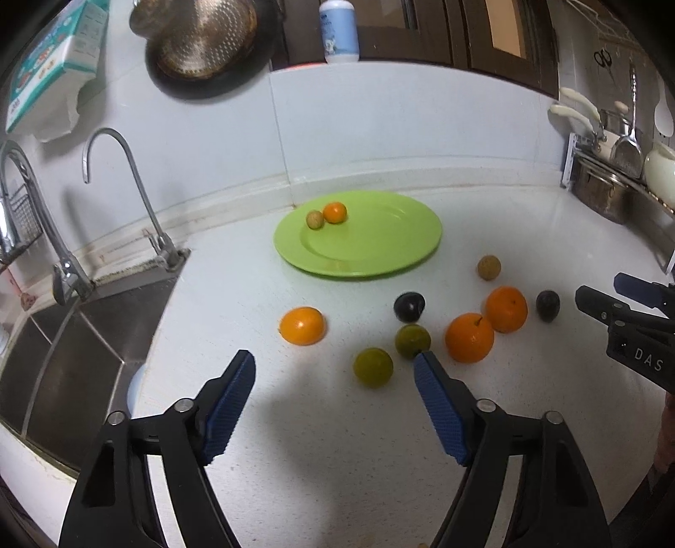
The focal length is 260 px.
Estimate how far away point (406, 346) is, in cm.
18.3
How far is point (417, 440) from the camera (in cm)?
14.5
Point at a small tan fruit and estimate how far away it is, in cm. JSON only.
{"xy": [315, 217], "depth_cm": 34.7}
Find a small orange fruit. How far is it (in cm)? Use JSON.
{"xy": [505, 305], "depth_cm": 18.2}
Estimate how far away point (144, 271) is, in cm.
38.1
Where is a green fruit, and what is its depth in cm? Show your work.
Location: (373, 366)
Opposite edges: (359, 353), (388, 381)
Span in the image = sqrt((388 - 359)^2 + (381 - 353)^2) = 40 px
Real span ≈ 2.9 cm
Distance = focal length * real span / span in the image = 260 * 2.9 / 40 = 18.9 cm
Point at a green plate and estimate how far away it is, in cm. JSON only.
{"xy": [387, 232], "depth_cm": 33.2}
